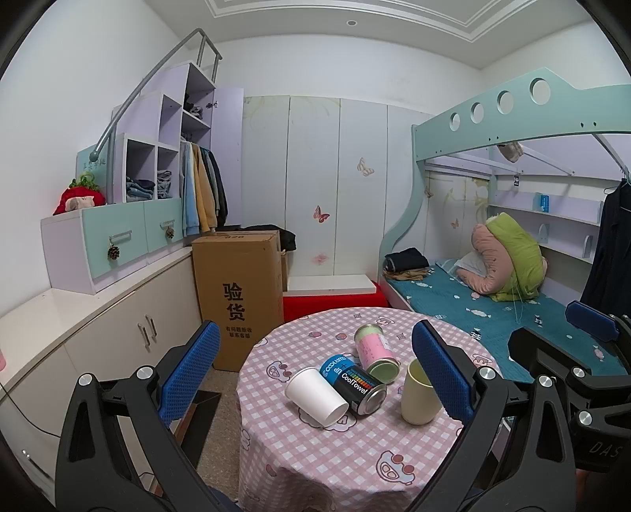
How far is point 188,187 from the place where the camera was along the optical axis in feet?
3.925

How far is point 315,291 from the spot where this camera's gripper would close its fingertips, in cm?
155.6

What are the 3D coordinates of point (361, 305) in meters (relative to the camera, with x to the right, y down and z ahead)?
(0.307, 0.358, 1.626)

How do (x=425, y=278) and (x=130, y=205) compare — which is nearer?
(x=130, y=205)

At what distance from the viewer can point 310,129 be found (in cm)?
169.3

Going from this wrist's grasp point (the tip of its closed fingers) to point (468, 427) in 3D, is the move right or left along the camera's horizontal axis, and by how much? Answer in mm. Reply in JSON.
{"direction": "right", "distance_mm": 42}

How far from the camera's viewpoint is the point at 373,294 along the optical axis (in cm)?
162.3

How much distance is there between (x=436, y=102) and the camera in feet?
5.524

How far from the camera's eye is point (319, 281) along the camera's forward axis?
72.30 inches

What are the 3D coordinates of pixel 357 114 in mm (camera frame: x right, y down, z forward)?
(327, -1109, 1684)

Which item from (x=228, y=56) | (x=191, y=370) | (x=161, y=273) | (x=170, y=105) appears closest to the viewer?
(x=191, y=370)

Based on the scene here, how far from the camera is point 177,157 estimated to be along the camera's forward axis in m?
1.140

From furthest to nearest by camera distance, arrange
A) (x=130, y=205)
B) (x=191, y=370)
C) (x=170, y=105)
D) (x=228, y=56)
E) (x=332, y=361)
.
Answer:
1. (x=228, y=56)
2. (x=170, y=105)
3. (x=130, y=205)
4. (x=332, y=361)
5. (x=191, y=370)

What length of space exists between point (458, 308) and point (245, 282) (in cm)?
121.4

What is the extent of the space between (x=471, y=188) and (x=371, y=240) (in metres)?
1.109

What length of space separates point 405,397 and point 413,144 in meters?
1.955

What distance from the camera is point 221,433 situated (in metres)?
0.884

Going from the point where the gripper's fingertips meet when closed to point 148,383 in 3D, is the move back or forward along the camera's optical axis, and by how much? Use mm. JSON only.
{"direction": "back", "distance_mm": 71}

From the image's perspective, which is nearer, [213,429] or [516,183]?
[213,429]

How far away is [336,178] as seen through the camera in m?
1.798

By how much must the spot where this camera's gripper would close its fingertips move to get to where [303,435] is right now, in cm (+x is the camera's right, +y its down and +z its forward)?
(-1.9, 24.1, 16.2)

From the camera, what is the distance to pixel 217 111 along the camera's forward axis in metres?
1.519

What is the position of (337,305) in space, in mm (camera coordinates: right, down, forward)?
(144, 349, 1612)

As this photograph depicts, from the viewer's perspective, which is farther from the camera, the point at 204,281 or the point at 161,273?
the point at 204,281

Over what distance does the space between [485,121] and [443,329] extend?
104.7 cm

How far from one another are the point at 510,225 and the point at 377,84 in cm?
153.8

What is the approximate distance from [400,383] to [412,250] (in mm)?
1562
